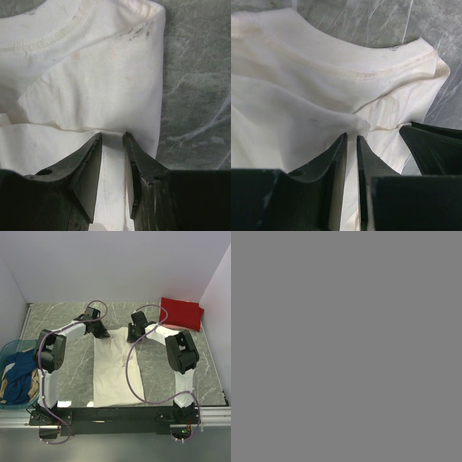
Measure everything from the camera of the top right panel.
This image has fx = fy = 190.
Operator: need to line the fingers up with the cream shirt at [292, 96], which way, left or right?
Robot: Left.
